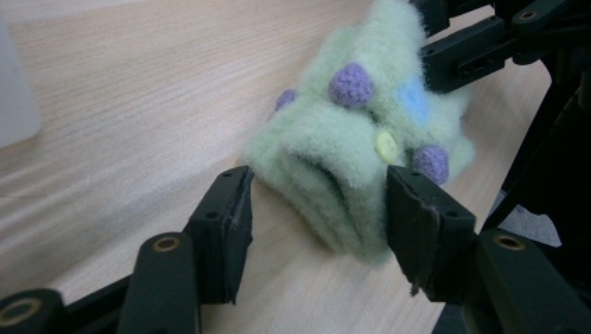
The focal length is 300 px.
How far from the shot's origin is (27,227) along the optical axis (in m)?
0.083

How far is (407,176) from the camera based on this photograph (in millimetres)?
86

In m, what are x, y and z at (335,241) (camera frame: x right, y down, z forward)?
(0.015, 0.029, 0.117)

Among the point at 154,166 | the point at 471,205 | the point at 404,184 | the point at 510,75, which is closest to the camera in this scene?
the point at 404,184

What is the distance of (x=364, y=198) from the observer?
0.088m

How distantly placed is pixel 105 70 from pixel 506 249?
0.136 metres

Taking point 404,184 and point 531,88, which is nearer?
point 404,184

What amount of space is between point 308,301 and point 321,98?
0.246 feet

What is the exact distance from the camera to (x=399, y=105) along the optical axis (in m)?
0.110

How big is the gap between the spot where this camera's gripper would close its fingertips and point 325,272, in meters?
0.034

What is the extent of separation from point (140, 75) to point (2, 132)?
0.159 feet

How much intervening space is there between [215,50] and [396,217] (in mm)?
109

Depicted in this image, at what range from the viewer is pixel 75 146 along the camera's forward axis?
0.097 metres

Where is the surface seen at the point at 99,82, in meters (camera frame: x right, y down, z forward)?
(-0.071, -0.031, 0.109)

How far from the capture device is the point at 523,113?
0.258 meters

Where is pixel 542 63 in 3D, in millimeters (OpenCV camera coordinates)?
(279, -117, 338)

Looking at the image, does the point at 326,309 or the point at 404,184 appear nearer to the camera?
the point at 404,184

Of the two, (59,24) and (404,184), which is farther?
(59,24)

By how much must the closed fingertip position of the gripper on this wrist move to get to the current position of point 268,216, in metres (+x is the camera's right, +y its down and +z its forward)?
(-0.020, 0.011, 0.003)

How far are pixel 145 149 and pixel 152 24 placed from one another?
61mm

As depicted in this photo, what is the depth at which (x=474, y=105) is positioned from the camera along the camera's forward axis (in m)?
0.226

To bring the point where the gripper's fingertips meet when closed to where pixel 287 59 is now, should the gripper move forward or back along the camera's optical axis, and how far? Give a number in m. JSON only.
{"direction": "forward", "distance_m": 0.044}

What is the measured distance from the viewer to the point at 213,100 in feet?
0.417

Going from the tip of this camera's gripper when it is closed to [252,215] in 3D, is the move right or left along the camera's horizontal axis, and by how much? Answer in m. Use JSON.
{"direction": "left", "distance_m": 0.026}

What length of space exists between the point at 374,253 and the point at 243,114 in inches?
3.06

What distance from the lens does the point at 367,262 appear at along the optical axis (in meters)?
0.115

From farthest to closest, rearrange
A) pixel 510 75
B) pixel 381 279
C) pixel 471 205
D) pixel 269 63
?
pixel 510 75
pixel 471 205
pixel 269 63
pixel 381 279
